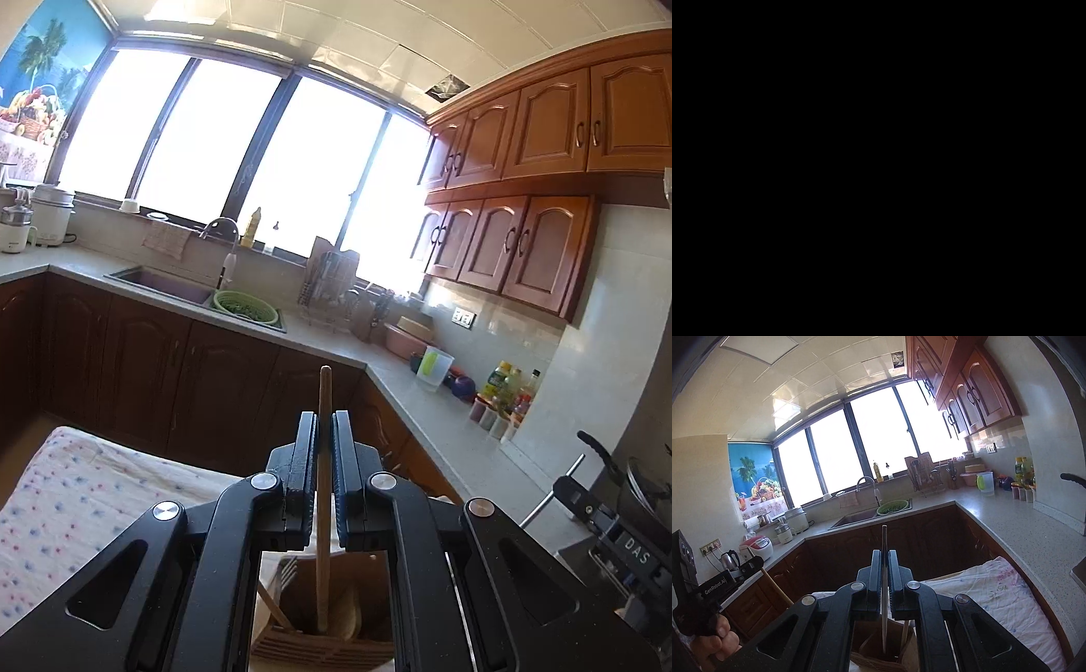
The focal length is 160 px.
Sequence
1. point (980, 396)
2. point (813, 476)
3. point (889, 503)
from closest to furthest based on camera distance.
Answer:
point (980, 396)
point (889, 503)
point (813, 476)

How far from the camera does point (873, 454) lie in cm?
186.8

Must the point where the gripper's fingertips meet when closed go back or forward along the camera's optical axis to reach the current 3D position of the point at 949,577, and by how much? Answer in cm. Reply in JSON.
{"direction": "forward", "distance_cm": 33.7}

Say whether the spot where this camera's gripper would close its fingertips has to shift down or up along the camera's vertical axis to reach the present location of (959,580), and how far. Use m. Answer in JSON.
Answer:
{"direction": "down", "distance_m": 0.179}

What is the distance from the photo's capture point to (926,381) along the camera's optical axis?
41.13 inches

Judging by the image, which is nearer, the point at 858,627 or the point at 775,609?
the point at 858,627

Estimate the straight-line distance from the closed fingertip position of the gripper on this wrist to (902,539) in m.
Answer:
1.187

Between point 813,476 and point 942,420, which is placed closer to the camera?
point 942,420

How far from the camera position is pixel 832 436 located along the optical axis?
74.66 inches

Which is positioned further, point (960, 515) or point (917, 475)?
point (917, 475)

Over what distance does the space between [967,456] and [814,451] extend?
1.969m

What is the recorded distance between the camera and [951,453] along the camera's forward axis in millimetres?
1671

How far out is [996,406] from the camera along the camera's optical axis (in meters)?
0.517

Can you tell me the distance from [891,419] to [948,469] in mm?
944

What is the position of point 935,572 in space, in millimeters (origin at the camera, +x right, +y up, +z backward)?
(486, -537, -1329)

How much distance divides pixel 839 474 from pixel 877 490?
687mm

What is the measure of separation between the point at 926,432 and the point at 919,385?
23.87 inches

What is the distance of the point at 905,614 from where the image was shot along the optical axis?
66 millimetres

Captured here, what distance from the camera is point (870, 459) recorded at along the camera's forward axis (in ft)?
6.195

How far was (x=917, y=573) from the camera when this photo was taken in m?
1.362

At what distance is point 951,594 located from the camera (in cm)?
39.7

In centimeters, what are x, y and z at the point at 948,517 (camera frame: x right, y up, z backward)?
(51.9, -3.2, -117.0)

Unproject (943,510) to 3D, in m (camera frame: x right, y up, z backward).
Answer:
(0.472, 0.022, -1.165)

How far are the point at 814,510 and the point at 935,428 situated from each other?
1.889m

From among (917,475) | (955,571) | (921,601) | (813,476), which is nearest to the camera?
(921,601)

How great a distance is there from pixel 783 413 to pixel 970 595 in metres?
2.397

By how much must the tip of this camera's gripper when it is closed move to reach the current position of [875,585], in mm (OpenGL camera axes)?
(-5, -3, 48)
